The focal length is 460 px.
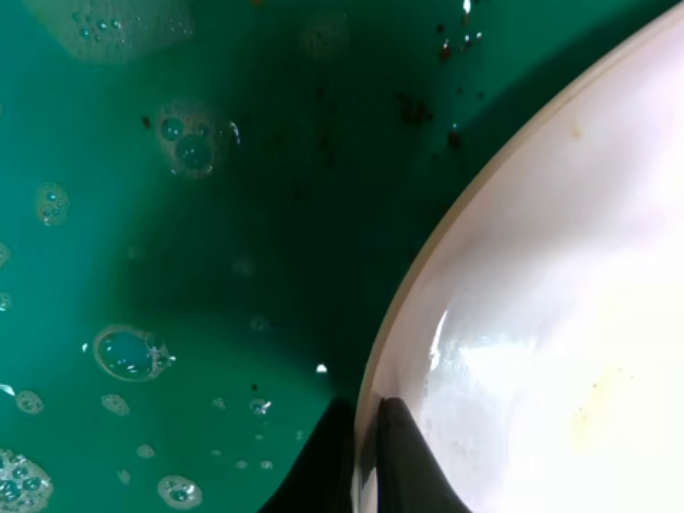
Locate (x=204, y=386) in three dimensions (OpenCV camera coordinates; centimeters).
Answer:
(-3.1, 3.0, 10.6)

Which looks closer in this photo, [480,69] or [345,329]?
[480,69]

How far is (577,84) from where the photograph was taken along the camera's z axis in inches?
3.03

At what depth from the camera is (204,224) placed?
0.092 metres

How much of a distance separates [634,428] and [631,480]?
18mm

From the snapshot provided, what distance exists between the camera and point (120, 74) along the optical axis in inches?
3.22

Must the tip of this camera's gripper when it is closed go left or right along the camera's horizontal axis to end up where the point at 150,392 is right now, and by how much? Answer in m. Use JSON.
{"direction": "left", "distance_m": 0.048}

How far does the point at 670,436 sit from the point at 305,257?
0.321ft

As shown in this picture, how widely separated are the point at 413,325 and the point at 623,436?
6.2 cm

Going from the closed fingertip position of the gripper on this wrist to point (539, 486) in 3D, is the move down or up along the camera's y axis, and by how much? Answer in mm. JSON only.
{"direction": "down", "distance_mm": 24}

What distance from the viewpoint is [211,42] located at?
79mm

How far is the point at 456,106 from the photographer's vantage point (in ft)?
0.263

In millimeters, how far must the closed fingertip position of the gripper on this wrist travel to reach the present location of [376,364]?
12

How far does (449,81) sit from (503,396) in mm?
69

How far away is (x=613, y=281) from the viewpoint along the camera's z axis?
91mm

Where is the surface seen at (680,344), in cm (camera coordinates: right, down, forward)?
(7.4, 1.9, 9.6)

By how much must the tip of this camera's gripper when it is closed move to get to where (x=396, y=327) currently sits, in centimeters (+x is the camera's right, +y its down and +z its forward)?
(0.7, -2.0, -0.2)

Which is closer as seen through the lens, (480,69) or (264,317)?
(480,69)

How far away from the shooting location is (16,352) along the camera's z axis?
10.5 cm

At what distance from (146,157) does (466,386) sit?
0.081 meters

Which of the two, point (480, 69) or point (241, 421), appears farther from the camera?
point (241, 421)

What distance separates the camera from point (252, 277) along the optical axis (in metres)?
0.095

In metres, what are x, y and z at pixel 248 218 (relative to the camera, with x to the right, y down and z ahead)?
(-0.018, -0.007, 0.091)

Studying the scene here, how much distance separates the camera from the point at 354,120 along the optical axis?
8.2 centimetres

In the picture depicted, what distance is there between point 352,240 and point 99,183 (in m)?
0.049
